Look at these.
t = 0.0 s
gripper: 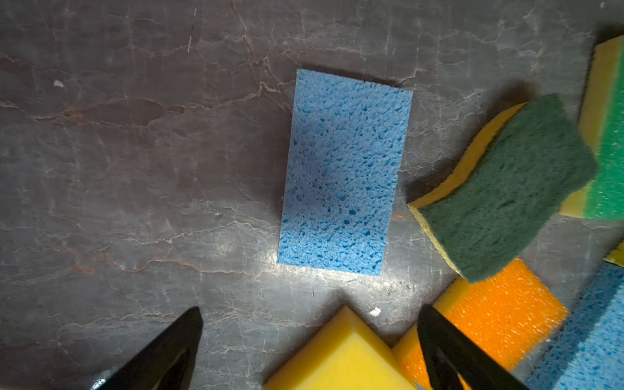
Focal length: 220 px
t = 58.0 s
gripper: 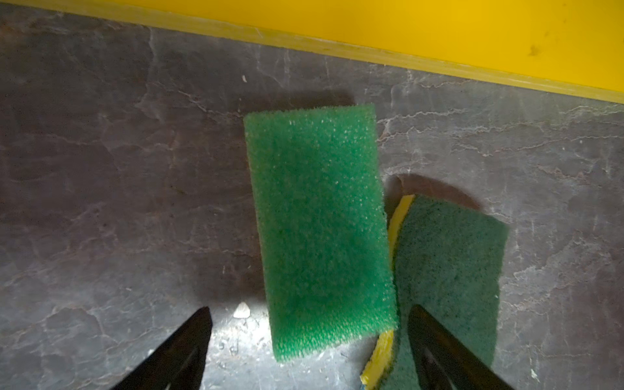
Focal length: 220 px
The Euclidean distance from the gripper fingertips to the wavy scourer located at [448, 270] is 8 cm.
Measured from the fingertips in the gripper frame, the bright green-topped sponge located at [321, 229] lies 1 cm right, 2 cm up and 3 cm forward.
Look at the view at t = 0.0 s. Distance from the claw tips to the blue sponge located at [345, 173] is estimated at 9 cm.
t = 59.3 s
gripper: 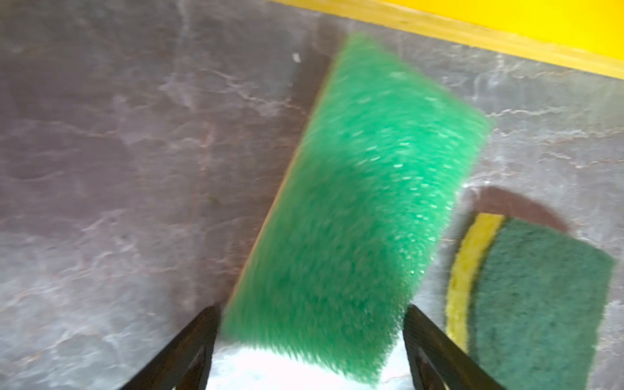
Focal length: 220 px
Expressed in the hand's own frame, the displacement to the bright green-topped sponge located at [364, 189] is 2 cm right, 5 cm up and 2 cm forward.
